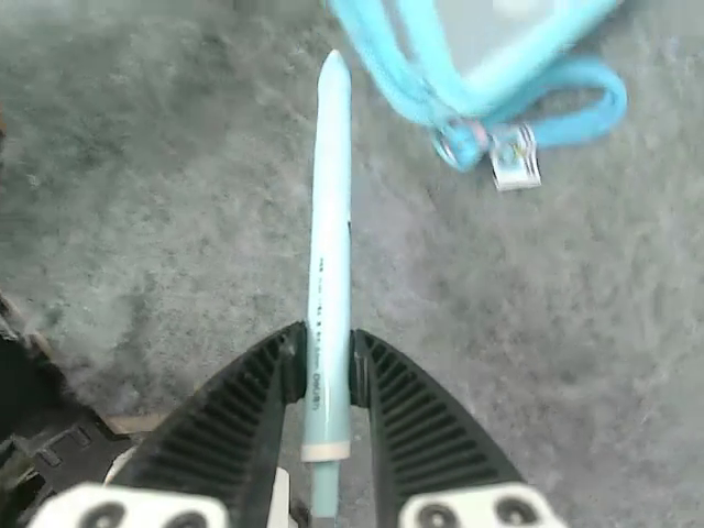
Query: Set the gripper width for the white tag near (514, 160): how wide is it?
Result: Approximately 2.4 cm
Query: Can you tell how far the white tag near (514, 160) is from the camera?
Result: Approximately 25.4 cm
